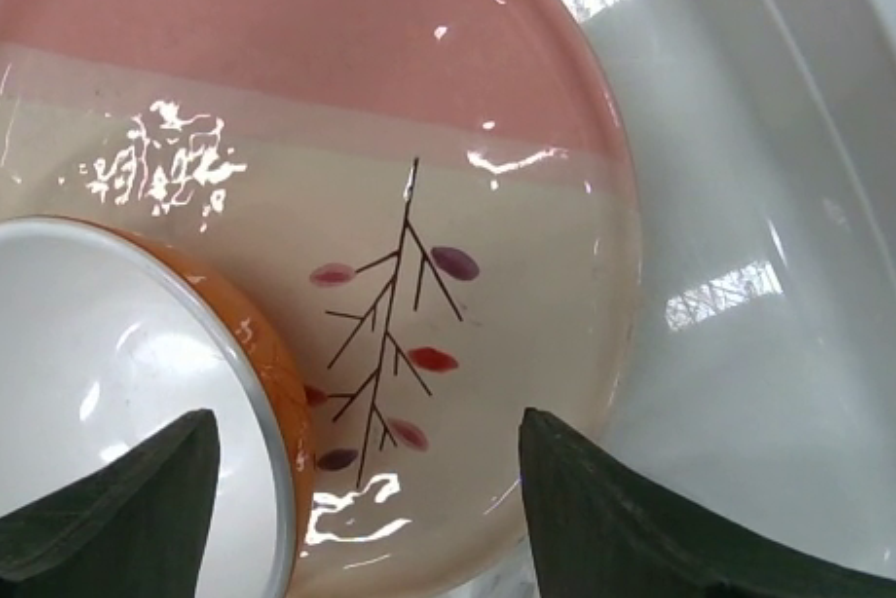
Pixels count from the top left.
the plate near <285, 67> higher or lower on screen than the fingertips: Higher
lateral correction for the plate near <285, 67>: Left: 0.02m
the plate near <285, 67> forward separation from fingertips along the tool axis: 0.10m
